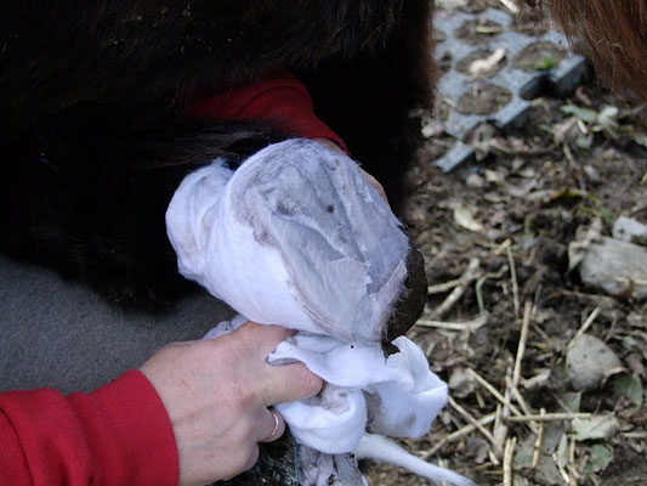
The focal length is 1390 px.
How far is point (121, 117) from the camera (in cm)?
114.4
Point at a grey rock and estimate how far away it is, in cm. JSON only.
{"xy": [589, 362], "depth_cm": 168.9}
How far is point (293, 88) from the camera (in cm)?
119.4
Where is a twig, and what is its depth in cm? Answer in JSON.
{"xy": [522, 343], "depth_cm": 172.5}
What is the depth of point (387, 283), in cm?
108.6
